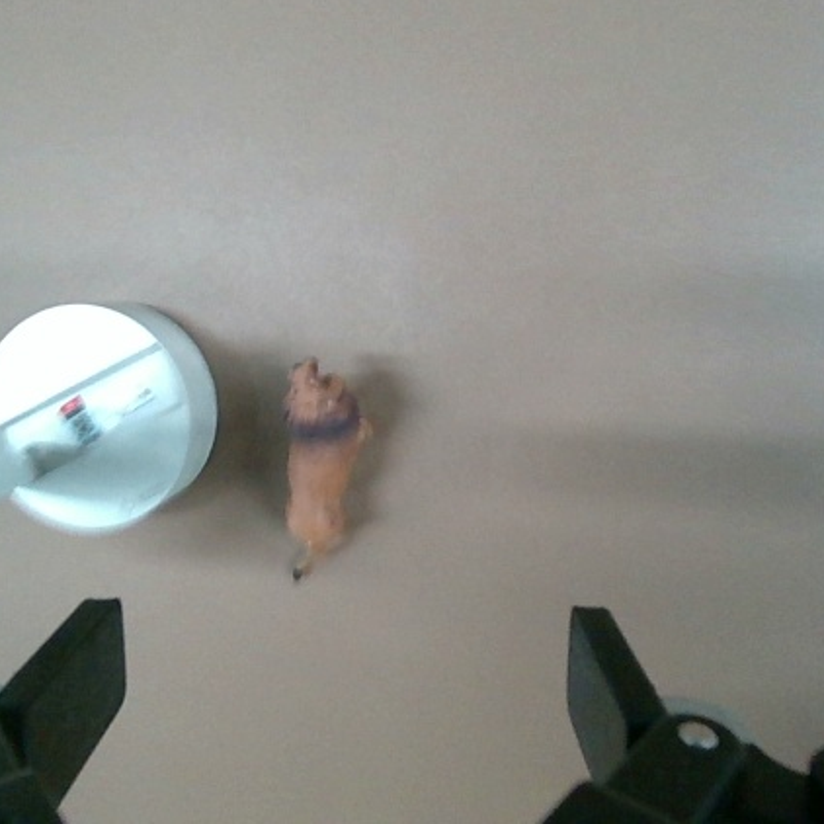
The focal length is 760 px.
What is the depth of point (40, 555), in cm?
43.7
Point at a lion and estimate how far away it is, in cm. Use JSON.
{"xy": [321, 465], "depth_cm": 34.5}
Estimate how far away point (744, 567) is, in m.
0.374
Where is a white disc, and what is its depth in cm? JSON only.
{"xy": [100, 420], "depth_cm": 37.8}
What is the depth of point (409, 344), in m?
0.388
